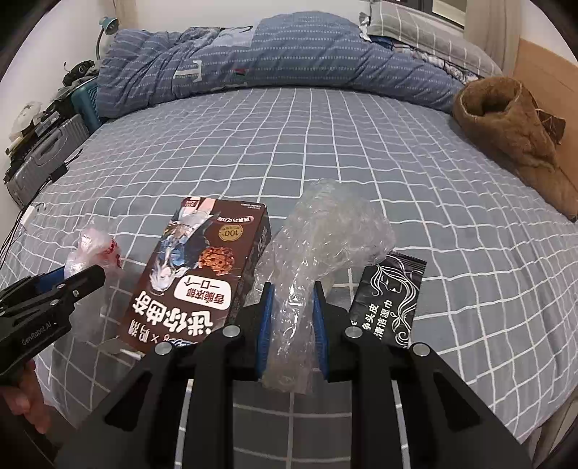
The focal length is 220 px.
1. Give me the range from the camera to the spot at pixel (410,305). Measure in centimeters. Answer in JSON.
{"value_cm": 16.9}
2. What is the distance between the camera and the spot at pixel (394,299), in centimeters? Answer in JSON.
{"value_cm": 17.3}
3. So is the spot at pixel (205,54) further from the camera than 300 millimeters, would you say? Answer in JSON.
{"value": true}
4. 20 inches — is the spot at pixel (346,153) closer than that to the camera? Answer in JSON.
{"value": true}
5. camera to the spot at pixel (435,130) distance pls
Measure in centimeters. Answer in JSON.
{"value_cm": 45.0}
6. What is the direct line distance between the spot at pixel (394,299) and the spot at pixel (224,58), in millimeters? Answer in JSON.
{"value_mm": 797}
